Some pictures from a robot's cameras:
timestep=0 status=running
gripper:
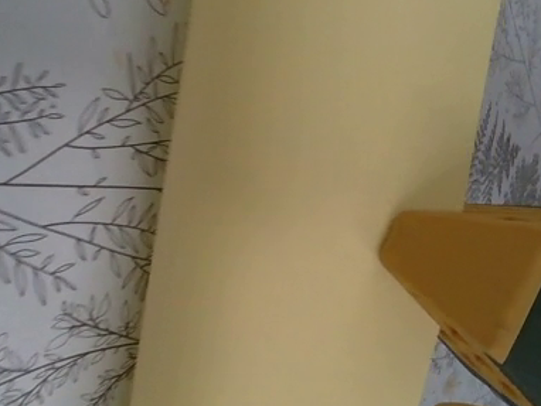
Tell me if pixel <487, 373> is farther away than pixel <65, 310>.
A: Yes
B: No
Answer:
A
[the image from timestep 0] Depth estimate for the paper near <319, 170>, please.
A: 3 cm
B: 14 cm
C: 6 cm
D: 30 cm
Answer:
B
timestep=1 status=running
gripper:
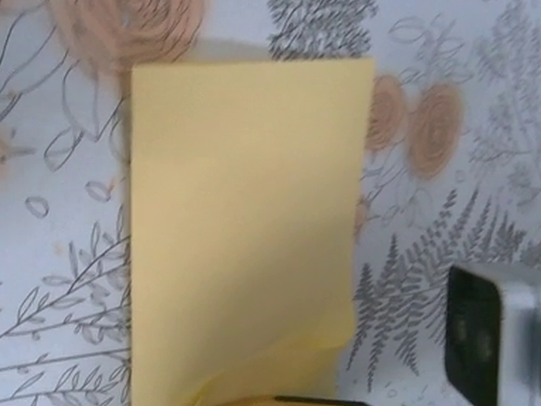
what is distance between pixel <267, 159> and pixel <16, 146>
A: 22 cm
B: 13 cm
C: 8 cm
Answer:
C
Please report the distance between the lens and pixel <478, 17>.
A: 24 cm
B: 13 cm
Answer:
A
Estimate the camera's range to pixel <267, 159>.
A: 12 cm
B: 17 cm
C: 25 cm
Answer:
B
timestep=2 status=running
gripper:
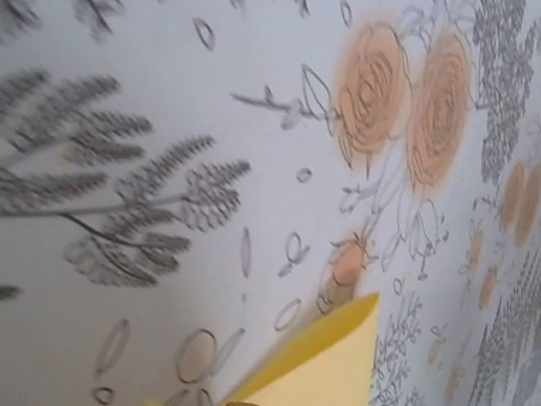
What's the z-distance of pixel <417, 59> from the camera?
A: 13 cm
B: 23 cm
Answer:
A
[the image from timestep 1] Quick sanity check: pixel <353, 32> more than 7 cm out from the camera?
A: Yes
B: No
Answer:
A
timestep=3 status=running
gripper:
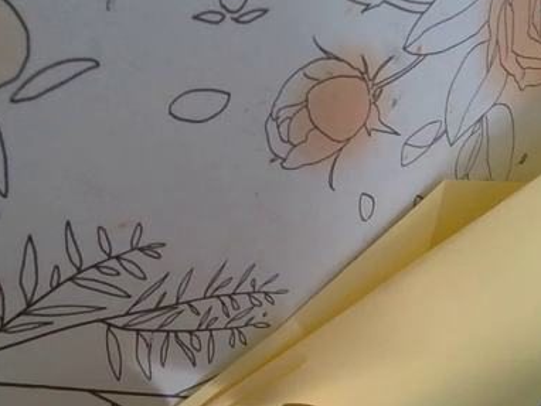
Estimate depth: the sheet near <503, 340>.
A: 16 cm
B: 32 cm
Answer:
A
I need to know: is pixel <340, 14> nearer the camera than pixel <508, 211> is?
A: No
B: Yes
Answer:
B
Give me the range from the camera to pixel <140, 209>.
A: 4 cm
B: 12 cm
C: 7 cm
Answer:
C
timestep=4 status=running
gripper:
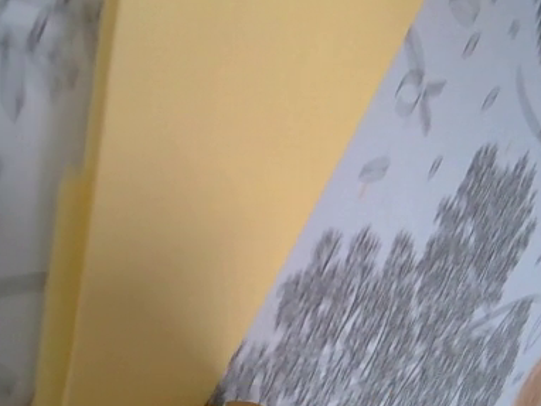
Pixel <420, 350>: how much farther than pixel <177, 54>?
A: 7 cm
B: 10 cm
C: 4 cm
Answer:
A
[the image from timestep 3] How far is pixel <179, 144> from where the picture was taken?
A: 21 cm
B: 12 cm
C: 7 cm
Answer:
C
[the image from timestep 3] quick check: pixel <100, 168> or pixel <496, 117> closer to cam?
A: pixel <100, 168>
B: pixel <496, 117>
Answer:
A
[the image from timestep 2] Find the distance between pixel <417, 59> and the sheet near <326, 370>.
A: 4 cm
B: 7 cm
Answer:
B
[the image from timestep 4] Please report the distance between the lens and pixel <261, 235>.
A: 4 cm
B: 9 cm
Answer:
B
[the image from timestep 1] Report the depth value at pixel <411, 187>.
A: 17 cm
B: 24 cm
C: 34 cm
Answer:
B
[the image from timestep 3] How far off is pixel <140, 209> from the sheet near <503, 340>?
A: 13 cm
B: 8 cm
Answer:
A
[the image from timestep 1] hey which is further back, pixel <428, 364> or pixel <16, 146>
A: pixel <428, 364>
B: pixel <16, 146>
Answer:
A
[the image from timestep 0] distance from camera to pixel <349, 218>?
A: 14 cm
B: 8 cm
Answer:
A
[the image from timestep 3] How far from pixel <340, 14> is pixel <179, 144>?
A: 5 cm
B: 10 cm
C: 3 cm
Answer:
C
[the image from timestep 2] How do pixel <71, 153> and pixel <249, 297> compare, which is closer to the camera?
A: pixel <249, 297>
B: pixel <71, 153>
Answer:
B
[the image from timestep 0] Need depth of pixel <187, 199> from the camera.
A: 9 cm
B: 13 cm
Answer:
B
